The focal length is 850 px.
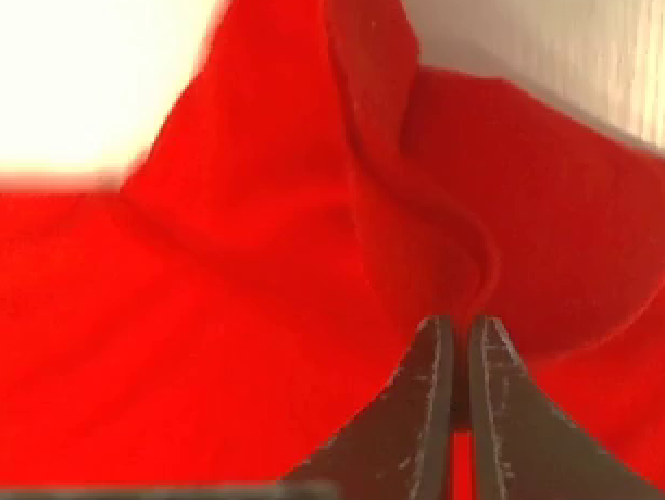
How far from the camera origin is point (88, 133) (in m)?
0.30

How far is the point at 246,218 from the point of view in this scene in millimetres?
266

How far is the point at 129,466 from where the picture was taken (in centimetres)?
29.2

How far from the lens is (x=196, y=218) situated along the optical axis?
0.27 meters

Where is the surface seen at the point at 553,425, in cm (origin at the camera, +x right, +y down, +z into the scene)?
(2.5, 1.9, 9.3)

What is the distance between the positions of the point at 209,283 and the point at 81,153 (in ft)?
0.21

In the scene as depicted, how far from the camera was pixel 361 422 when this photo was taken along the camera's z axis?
0.322 feet

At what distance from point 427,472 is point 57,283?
0.23 m

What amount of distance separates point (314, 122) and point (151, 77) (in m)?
0.07

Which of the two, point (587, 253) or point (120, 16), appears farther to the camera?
point (120, 16)

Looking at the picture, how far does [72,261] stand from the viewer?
293 millimetres

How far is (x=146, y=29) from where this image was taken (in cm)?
28.4

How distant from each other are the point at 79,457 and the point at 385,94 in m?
0.16

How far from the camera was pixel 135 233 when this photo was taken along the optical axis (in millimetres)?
287

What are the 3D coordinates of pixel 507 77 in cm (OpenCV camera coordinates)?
(5.4, -5.4, 25.7)

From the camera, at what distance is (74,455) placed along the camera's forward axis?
0.30m

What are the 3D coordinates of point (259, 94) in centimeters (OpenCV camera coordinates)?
(-2.1, -4.6, 25.8)

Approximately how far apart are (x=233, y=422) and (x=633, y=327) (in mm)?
131

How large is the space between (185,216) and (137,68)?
0.175ft
